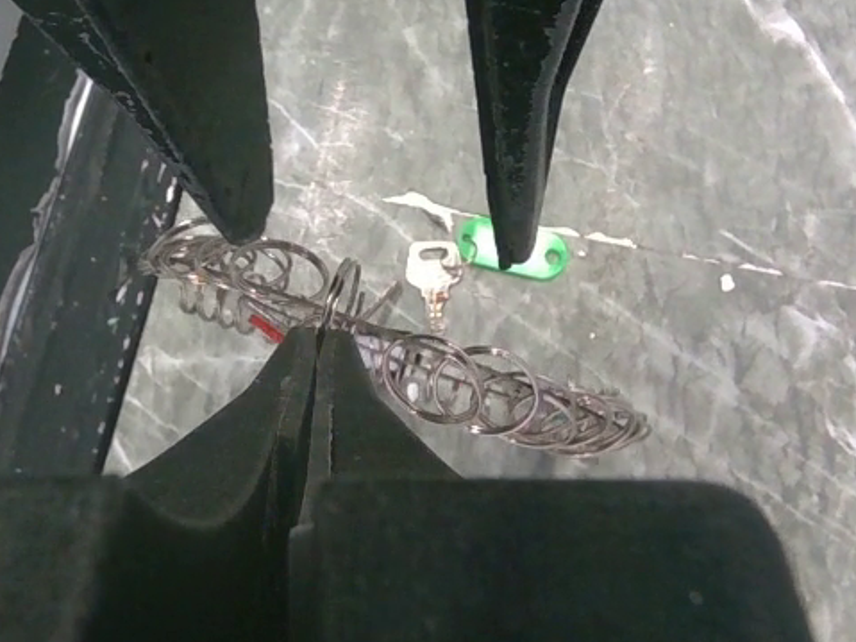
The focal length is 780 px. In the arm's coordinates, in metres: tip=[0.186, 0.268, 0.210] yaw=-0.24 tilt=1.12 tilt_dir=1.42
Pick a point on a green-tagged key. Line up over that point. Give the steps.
Green-tagged key: pixel (553, 265)
Going straight down, the gripper lands at: (420, 403)
Offset right in the picture: about 0.060 m
Offset up in the picture: about 0.060 m
Picture right, in the arm's axes = (cos(yaw), sin(yaw)) = (cos(-0.24), sin(-0.24)) = (0.971, -0.238)
Picture up, in the arm's axes = (-sin(yaw), cos(yaw)) = (0.238, 0.971)
Move = offset right * picture right + offset up * picture up = 0.060 * (0.971, -0.238) + 0.060 * (0.238, 0.971) = (0.073, 0.044) m
Goal = tip + move = (0.186, 0.268) + (0.073, 0.044) = (0.259, 0.312) m
Length of the move = sqrt(0.073^2 + 0.044^2) = 0.085 m
Lined up before the move (within 0.02 m)? 0.085 >= 0.02, so no
